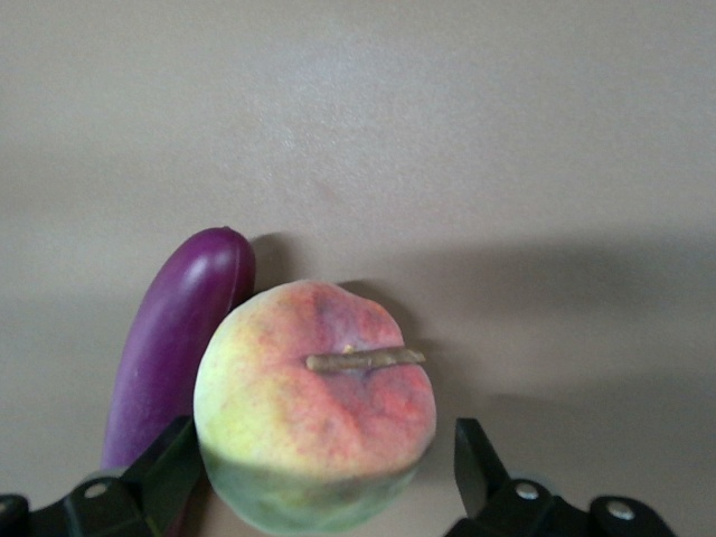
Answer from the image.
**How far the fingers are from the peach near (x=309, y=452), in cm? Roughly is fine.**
About 5 centimeters

